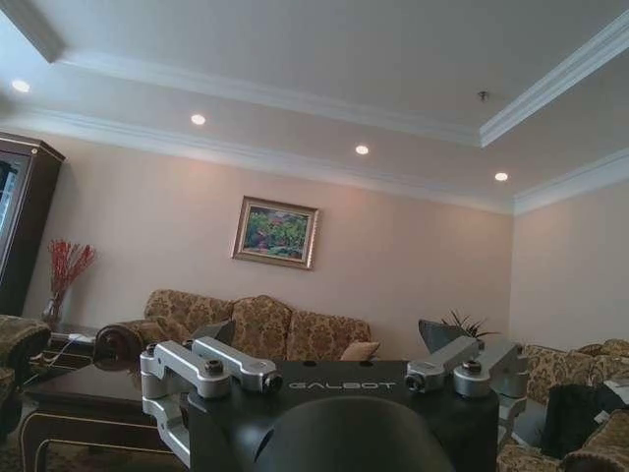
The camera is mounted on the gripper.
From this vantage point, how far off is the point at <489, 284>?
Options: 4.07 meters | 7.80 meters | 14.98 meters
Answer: 4.07 meters
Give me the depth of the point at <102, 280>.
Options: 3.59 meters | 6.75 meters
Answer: 3.59 meters
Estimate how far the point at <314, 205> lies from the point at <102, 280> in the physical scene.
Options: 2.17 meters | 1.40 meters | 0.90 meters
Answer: 2.17 meters
